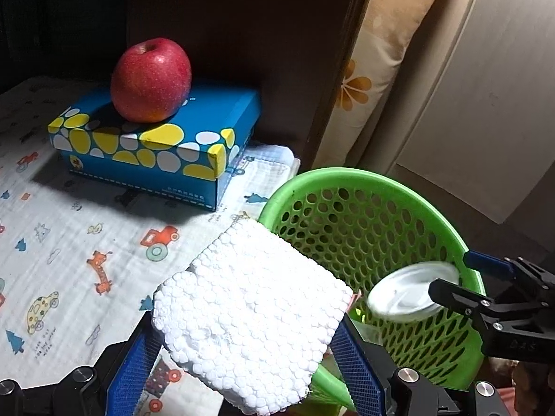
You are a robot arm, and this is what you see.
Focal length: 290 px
Query: For the red apple seen at [151, 80] and the white styrofoam block seen at [249, 314], which is farther from the camera?
1) the red apple 2) the white styrofoam block
Result: 1) the red apple
Query: Measure the straight-line distance from the white styrofoam block seen at [249, 314] to the blue dotted box seen at [160, 145].
1) 49 mm 2) 24 mm 3) 101 mm 4) 206 mm
Result: 4) 206 mm
Query: Not the length, the width: how wide is the white styrofoam block seen at [249, 314]?
1) 58 mm 2) 113 mm 3) 30 mm 4) 15 mm
Result: 1) 58 mm
